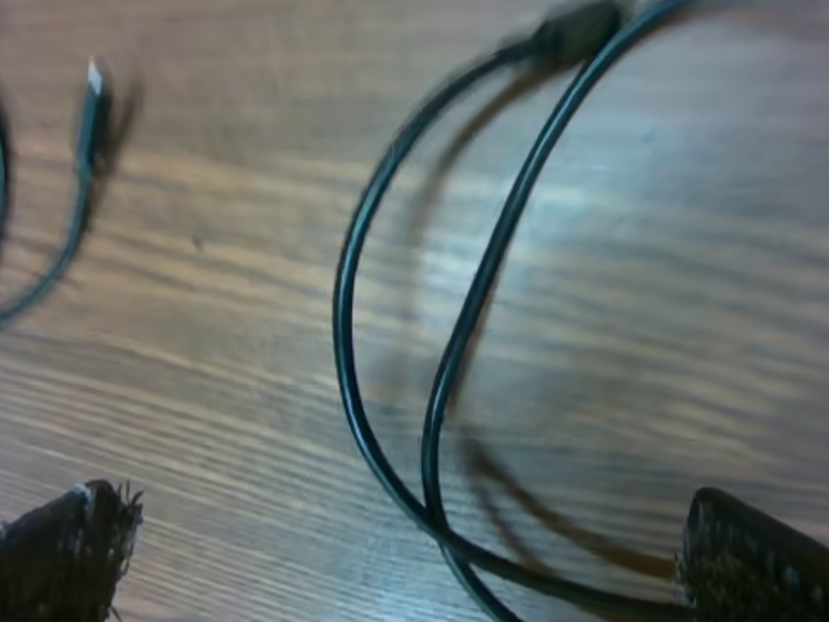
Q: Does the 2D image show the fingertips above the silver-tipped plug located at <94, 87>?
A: No.
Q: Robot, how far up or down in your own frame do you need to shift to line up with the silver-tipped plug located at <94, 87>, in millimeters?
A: Moving 61 mm up aligns it.
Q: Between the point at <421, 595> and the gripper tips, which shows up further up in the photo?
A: The gripper tips are further up in the photo.
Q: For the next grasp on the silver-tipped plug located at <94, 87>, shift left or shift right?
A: My answer: left.
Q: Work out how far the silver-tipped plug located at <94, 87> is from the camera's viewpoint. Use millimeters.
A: Looks like 194 mm.
